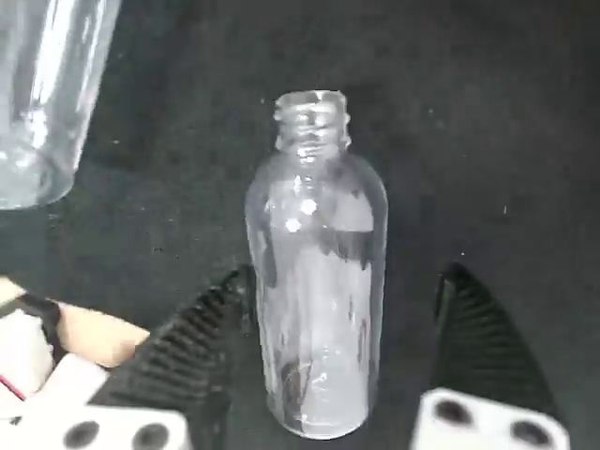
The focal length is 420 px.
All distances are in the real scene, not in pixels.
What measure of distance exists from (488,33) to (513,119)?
28mm

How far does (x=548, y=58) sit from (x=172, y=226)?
133 mm

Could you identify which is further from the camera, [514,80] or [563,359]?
[563,359]

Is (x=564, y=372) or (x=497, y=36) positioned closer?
(x=497, y=36)

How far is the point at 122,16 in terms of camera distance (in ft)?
0.408

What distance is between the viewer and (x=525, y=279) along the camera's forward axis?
0.525ft

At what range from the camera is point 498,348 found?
92mm

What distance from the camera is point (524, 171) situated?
0.466ft

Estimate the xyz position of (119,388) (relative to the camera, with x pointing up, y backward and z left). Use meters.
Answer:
(-0.033, -0.085, 0.035)

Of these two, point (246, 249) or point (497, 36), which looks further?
point (246, 249)

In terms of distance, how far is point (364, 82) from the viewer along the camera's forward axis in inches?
5.15

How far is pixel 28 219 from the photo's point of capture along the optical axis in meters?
0.155

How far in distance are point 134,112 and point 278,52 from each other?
0.050 metres

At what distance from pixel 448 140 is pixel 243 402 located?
0.471 ft

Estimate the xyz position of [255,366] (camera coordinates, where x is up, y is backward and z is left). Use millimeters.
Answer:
(-63, -185, 17)

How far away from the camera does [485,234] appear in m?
0.153

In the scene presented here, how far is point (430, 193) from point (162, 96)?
0.309 feet

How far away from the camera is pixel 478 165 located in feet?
0.465

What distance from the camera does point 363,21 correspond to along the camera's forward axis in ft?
0.404

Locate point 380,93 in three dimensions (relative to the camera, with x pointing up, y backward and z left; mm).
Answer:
(39, -132, -26)

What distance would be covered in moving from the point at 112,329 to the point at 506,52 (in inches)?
6.93
